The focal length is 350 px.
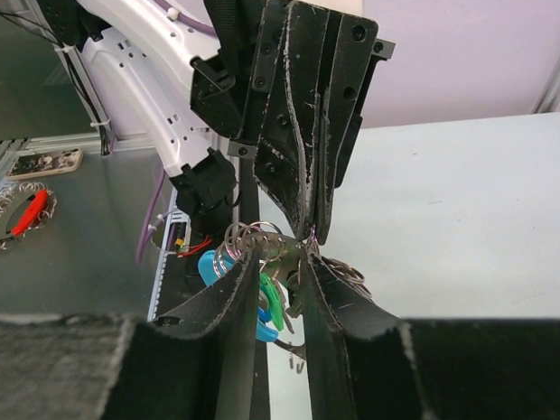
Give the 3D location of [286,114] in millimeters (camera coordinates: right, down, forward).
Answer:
(4, -53, 197)

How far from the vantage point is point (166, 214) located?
636mm

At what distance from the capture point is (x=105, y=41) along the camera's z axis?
42.3 cm

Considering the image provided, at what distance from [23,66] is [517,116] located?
1.323 meters

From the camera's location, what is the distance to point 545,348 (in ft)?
0.106

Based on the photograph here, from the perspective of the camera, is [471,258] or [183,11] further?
[471,258]

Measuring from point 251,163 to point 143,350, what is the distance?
0.705m

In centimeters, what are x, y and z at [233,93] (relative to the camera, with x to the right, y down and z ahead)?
(-4.1, -10.3, 31.3)

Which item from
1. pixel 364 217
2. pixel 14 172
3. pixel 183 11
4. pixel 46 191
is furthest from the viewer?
pixel 14 172

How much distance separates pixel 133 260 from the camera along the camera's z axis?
1.876ft

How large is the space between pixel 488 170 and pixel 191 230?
564 mm

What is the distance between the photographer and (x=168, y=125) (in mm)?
471

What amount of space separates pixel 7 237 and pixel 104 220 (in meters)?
0.158

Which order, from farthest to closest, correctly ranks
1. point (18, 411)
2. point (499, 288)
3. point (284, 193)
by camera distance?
point (499, 288) > point (284, 193) > point (18, 411)

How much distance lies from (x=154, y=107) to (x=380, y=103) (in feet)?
1.739

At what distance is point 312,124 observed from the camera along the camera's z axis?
193 mm

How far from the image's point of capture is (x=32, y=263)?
0.579 meters

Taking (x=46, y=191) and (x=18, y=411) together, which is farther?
(x=46, y=191)

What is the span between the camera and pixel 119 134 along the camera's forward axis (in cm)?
81.2

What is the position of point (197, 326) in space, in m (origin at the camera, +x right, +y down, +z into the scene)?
(-0.017, 0.024, 0.071)

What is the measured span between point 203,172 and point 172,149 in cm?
5.2

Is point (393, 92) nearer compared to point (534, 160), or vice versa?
point (534, 160)

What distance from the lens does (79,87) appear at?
71.6cm
